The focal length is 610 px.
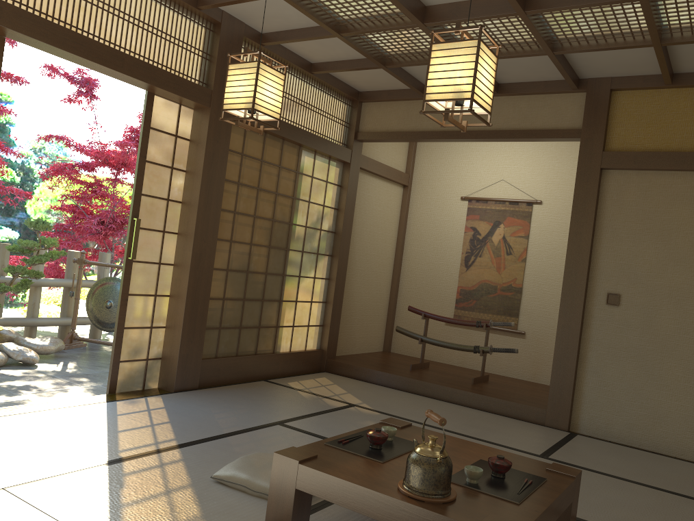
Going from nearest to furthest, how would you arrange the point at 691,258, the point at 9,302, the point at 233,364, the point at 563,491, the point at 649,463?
the point at 563,491, the point at 649,463, the point at 691,258, the point at 233,364, the point at 9,302

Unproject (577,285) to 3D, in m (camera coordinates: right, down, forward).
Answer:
(1.94, 0.21, 5.10)

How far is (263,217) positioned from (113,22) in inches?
80.0

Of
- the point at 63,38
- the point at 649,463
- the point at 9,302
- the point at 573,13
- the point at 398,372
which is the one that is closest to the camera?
the point at 63,38

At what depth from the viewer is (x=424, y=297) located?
24.4ft

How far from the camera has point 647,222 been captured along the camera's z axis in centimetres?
493

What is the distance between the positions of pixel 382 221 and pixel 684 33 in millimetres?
3851

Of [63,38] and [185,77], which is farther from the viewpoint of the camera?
[185,77]

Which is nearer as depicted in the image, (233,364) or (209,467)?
(209,467)

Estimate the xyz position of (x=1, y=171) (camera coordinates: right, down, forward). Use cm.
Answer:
(-384, -99, 675)

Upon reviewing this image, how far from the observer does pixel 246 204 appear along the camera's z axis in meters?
5.31

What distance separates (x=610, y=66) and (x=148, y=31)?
357 cm

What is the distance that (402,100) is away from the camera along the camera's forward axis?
6240 mm

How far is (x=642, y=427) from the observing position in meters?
4.83

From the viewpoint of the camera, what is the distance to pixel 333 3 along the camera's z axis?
14.0 feet

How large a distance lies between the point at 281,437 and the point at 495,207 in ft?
13.7

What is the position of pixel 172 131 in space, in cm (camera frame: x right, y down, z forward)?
(-135, -100, 469)

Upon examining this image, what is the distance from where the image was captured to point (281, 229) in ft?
18.8

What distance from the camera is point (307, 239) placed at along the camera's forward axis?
20.0 ft

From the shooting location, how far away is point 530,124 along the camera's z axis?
5.50 m

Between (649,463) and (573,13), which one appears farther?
(649,463)

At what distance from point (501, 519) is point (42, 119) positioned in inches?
396

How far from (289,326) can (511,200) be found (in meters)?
2.93
